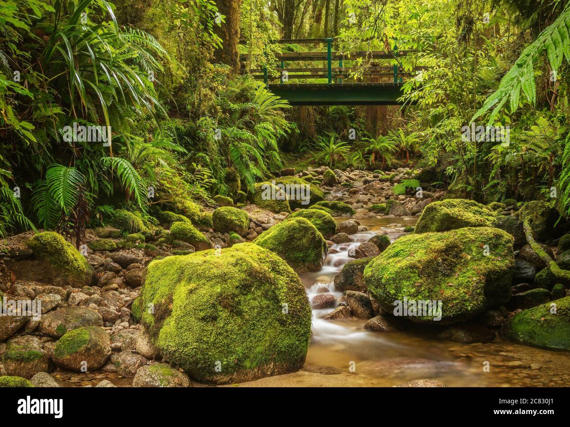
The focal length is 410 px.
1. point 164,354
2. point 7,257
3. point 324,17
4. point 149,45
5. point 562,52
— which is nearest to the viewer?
point 562,52

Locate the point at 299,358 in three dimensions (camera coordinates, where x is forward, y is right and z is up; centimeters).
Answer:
(343, 12, -121)

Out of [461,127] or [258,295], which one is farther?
[461,127]

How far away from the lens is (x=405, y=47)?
9558 mm

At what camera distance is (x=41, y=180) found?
4743 millimetres

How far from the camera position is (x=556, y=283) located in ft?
14.8

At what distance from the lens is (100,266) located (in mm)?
4824

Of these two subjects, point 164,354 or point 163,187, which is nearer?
point 164,354

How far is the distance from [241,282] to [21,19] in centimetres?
387

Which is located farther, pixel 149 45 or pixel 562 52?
pixel 149 45

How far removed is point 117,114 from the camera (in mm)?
5230

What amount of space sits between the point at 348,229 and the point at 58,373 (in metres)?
5.86

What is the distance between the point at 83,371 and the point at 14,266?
1.68 m

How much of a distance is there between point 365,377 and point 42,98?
4414 mm

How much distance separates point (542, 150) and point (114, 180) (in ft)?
18.4

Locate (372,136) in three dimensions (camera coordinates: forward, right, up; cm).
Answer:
(1795, 379, 338)

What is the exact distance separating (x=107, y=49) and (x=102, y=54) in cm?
64

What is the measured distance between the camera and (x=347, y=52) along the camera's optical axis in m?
9.37

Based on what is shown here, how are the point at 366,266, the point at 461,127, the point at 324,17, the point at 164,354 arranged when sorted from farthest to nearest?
the point at 324,17 → the point at 461,127 → the point at 366,266 → the point at 164,354

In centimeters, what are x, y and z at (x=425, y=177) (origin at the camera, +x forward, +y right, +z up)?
(1224, 417, 107)

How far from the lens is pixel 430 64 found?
8.02 m

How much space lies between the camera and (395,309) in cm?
433
